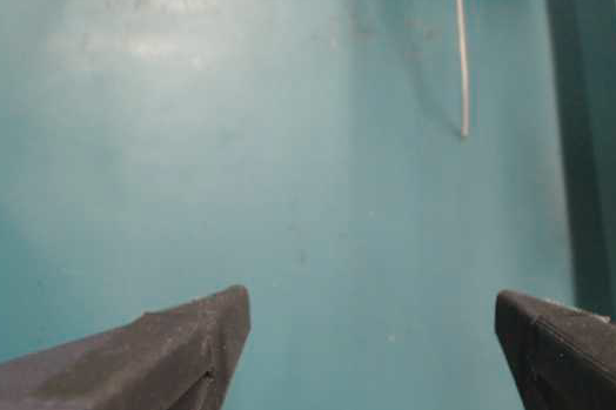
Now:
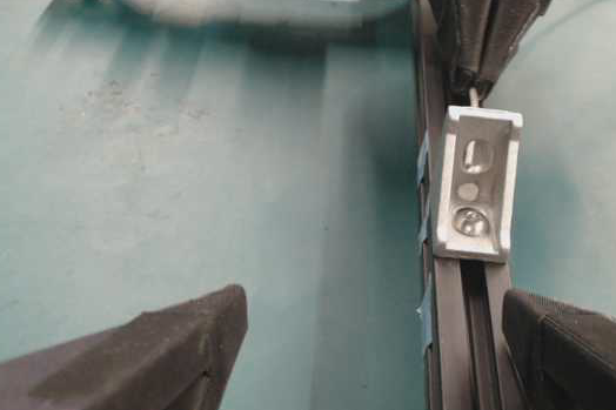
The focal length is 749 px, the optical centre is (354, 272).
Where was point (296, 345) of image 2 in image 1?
[557, 264]
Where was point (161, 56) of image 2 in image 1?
out of view
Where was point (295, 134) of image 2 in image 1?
[517, 52]
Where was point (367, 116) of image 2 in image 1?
[574, 26]
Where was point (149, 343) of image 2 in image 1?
on the gripper
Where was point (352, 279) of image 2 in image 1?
[588, 201]
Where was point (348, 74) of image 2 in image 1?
out of view
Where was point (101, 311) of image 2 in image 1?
[408, 243]
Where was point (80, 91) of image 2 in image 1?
[324, 17]
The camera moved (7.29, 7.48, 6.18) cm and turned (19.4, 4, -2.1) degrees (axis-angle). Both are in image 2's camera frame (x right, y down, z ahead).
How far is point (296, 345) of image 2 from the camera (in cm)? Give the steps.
Match in image 1: (557, 264)
Lens distortion: small
Without the rotation = (557, 264) rotated by (-19.4, -4, 2.1) degrees = (507, 532)
Disparity in x = 507 - 296 = 211 px
Pixels from centre = 507 - 354 = 153 px
Depth = (focal length * move right - pixels from centre * move ahead) / disparity = (749 * 7.29 - 153 * 6.18) / 211 = (5460.21 - 945.54) / 211 = 4514.67 / 211 = 21.4 cm
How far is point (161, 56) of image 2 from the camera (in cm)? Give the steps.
Match in image 1: out of view, so can't triangulate
Estimated depth ~ 32.2 cm
